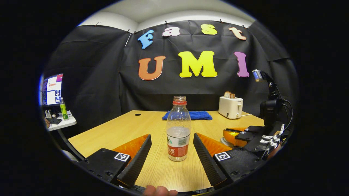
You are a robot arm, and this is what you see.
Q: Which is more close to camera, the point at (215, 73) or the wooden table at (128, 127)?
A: Going with the wooden table at (128, 127).
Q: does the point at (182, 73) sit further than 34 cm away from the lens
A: yes
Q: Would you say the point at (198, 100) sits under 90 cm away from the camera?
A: yes
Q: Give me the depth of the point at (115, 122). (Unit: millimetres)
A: Roughly 468 mm from the viewpoint.
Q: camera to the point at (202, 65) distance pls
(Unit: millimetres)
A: I'd estimate 659 mm.
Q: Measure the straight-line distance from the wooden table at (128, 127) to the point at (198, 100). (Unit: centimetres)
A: Somewhere around 55.9 cm.
